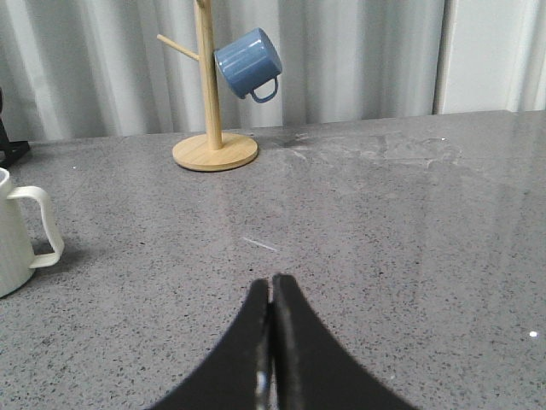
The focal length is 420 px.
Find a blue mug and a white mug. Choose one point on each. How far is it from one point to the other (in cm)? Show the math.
Blue mug: at (249, 61), depth ≈ 53.9 cm
White mug: at (20, 260), depth ≈ 37.1 cm
Gap in the image plane ≈ 29.8 cm
Depth gap = 53.9 − 37.1 = 16.8 cm
Total distance = √(gap in the image plane² + depth gap²) = √(29.8² + 16.8²) = 34.2 cm
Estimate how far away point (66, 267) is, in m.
0.40
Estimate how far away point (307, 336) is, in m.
0.08
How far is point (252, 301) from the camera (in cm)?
9.7
